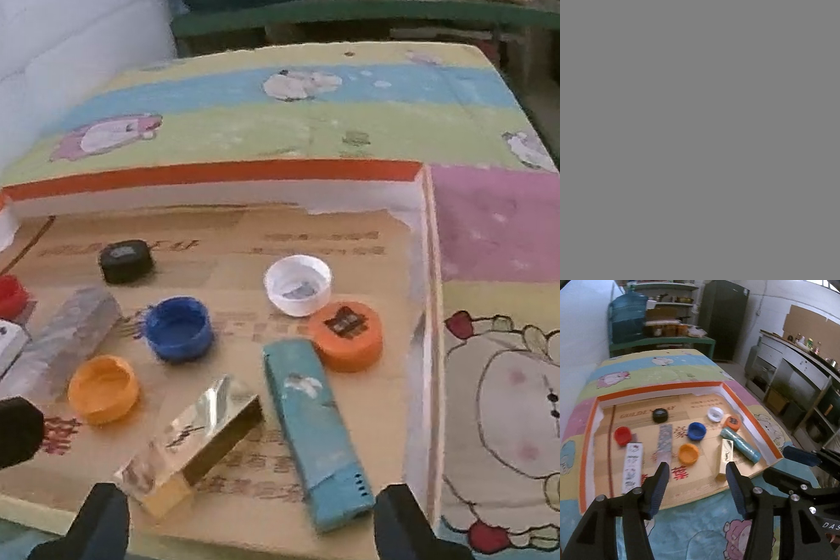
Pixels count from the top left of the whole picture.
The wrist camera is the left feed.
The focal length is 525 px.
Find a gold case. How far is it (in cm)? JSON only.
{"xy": [193, 448], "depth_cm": 18.5}
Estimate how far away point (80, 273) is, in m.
0.296
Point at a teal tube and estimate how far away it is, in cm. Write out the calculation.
Location: (315, 435)
Edges: (286, 442), (344, 422)
Apparent size = √((344 - 286)² + (442 - 422)²) = 61 px
Real size ≈ 2.2 cm
Distance from the camera = focal length × real size / apparent size = 525 × 2.2 / 61 = 18.9 cm
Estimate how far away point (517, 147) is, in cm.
34.2
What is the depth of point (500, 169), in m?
0.322
